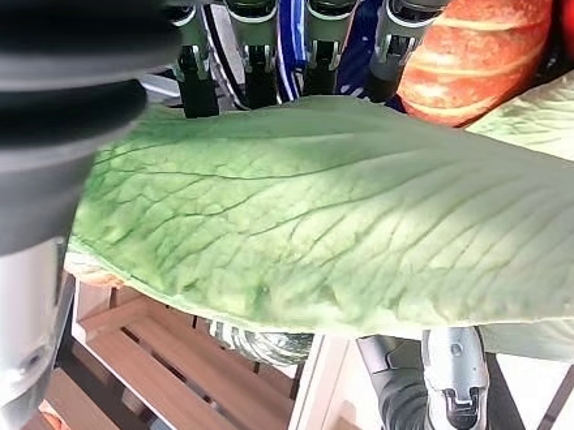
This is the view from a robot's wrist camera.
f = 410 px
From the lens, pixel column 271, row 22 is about 12 centimetres away.
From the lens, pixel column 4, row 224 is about 5 centimetres away.
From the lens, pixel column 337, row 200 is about 10 centimetres away.
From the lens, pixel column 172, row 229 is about 11 centimetres away.
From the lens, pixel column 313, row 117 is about 11 centimetres away.
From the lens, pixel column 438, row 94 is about 37 centimetres away.
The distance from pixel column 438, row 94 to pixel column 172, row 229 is 33 centimetres.
